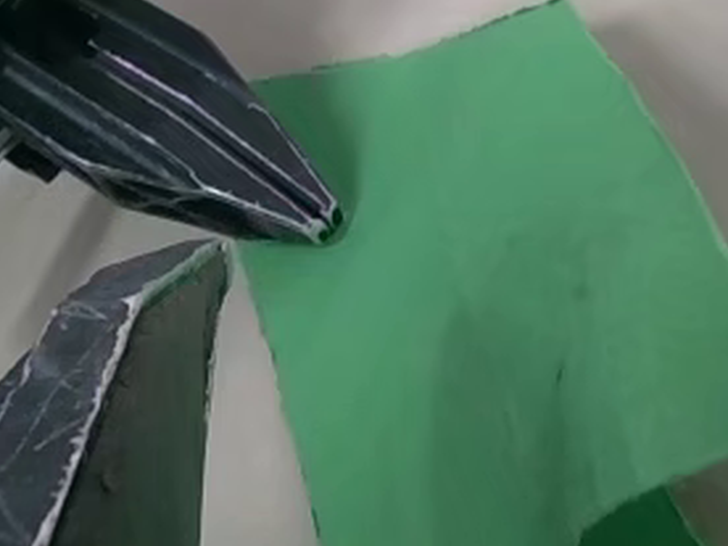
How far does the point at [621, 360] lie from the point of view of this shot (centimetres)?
Approximately 10.5 cm.
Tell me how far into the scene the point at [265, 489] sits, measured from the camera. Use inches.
Approximately 5.9 in.
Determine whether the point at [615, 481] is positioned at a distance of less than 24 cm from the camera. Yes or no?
Yes.
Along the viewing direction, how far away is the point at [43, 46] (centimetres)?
Approximately 17.8 cm.
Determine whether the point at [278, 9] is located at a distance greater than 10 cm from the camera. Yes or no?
Yes.
